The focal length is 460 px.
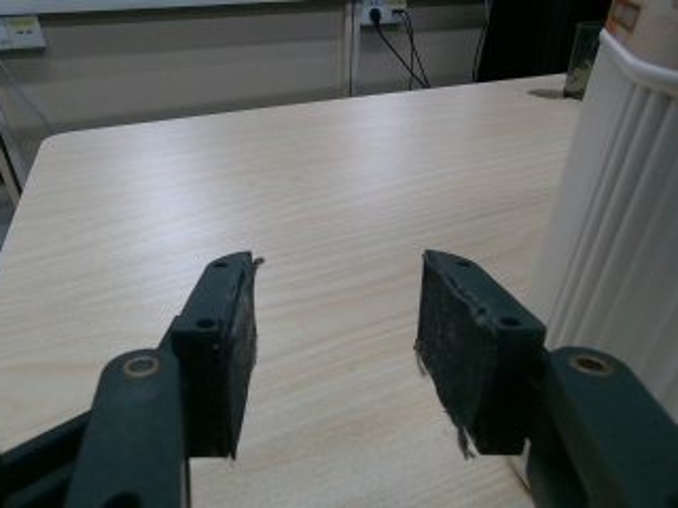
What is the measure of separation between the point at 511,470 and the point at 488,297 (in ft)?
0.310

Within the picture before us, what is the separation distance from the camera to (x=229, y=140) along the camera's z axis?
0.405 meters

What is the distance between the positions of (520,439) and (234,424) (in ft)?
0.159

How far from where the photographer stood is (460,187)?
13.19 inches

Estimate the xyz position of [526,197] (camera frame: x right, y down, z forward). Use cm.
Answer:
(12.7, -3.8, 32.5)

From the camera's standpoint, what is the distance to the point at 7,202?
165.4cm

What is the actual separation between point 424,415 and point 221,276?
0.107 m

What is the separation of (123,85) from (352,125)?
122.7cm

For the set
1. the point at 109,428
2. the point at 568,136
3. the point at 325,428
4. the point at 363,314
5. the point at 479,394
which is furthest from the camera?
the point at 568,136

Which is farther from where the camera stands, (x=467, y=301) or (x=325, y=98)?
(x=325, y=98)

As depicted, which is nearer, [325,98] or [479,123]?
[479,123]

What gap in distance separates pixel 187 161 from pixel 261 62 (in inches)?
51.42

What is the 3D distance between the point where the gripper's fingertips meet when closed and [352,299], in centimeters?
10.8

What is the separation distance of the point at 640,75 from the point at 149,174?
12.40 inches

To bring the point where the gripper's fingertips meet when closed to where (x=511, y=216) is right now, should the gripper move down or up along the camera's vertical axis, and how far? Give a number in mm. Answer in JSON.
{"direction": "up", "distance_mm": 31}

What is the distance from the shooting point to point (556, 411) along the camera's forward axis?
0.216 feet

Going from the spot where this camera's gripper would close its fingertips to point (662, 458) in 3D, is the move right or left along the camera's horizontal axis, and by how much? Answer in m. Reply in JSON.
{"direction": "right", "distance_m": 0.035}

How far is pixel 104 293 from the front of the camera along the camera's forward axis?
0.714 ft

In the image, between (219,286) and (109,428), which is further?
(219,286)

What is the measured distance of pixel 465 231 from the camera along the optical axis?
0.920 ft

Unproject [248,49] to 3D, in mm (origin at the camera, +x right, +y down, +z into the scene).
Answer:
(-298, -673, 1490)

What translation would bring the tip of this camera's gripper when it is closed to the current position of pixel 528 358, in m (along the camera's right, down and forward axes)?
(0.029, 0.009, -0.039)

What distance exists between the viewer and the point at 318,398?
0.171 meters

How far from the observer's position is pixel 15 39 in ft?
3.945

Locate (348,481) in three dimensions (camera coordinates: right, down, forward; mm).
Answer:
(3, 71, 144)

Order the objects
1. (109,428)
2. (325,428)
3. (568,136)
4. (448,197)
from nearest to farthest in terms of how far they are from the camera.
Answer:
(109,428), (325,428), (448,197), (568,136)

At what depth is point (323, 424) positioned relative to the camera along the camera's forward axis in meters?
0.161
